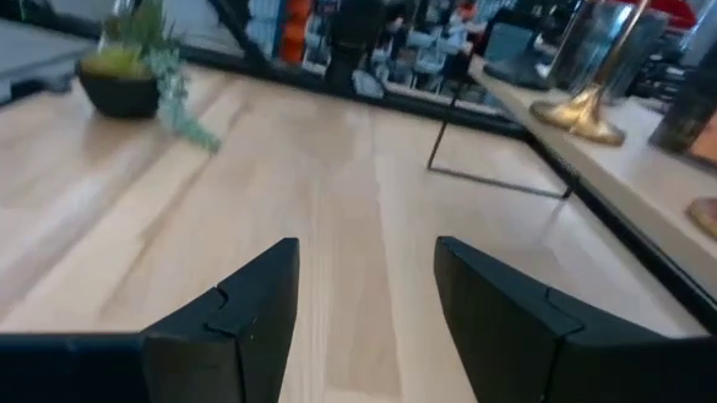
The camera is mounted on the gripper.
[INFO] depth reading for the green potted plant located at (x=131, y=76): 436 mm.
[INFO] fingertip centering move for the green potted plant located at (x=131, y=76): 228 mm to the left; 18 mm up.
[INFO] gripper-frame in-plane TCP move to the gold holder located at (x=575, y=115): 163 mm to the right; 6 mm up.
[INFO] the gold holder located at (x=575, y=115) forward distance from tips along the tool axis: 182 mm.
